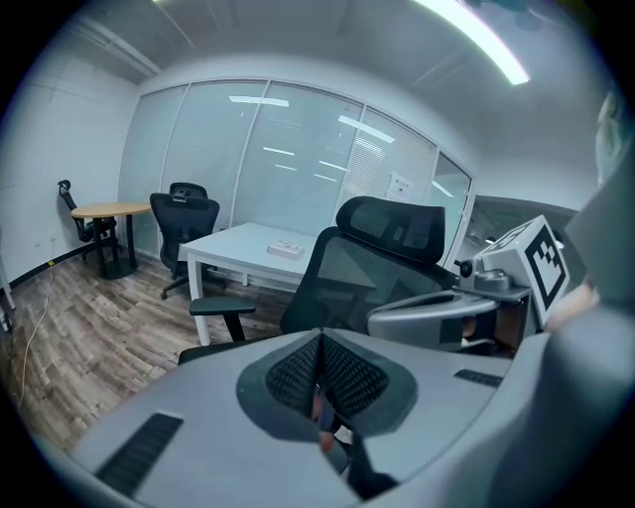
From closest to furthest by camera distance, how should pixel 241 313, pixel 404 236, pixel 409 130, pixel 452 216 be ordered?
1. pixel 404 236
2. pixel 241 313
3. pixel 409 130
4. pixel 452 216

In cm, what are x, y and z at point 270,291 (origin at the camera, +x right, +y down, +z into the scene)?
(-56.5, 42.5, 169.8)

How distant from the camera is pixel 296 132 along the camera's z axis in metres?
1.251

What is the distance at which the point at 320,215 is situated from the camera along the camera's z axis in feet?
5.142

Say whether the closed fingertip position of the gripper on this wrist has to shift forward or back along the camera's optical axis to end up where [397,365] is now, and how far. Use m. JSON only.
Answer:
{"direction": "back", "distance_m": 0.053}

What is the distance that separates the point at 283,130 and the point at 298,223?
39.26 inches

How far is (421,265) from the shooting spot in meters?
0.334

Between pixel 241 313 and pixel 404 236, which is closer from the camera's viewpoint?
pixel 404 236

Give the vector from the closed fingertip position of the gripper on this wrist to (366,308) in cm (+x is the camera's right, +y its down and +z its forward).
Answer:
(13.1, 9.7, 29.2)

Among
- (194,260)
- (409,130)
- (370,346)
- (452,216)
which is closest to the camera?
(370,346)

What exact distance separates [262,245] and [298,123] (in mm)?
1331

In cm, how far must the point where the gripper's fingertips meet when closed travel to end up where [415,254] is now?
33.5

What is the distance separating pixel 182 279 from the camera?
3.878ft

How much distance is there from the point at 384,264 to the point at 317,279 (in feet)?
0.812

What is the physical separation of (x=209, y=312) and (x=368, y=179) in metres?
1.738

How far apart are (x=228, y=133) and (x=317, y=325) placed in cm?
192.3

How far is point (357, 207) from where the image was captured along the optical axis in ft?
1.607

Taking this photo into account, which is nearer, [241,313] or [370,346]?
[370,346]

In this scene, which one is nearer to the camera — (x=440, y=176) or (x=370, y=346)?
(x=370, y=346)

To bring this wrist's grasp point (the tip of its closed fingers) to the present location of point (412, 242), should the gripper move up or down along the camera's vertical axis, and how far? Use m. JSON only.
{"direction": "up", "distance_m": 0.087}

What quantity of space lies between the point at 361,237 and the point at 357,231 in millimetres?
26

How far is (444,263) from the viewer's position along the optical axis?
6.521 feet

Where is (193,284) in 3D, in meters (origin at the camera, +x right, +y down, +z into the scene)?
(-0.663, 0.154, 0.656)

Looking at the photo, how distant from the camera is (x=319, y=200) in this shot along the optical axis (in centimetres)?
151.3

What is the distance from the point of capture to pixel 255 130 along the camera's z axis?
3.928 feet

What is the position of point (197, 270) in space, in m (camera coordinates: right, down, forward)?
(-0.629, 0.078, 0.658)

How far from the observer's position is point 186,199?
74.8 centimetres
